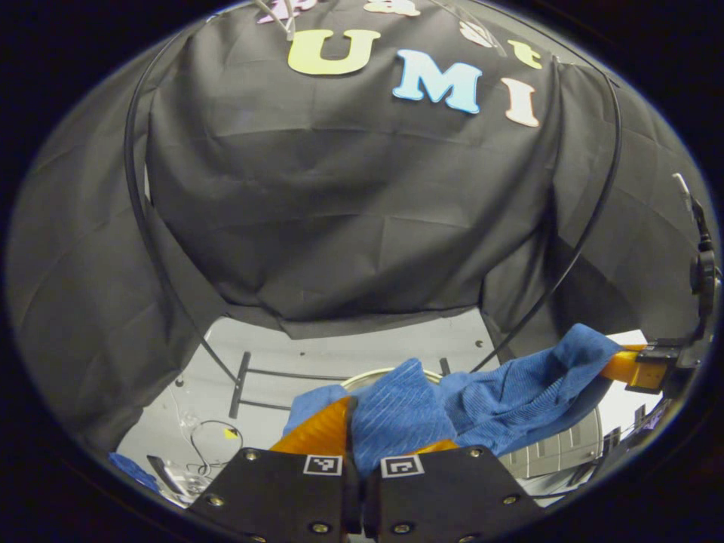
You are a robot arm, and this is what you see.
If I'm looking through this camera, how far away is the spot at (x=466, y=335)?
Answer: 105.9 cm
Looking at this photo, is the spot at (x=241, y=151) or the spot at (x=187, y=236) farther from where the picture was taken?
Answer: the spot at (x=187, y=236)
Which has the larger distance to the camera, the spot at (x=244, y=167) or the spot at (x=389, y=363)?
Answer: the spot at (x=389, y=363)
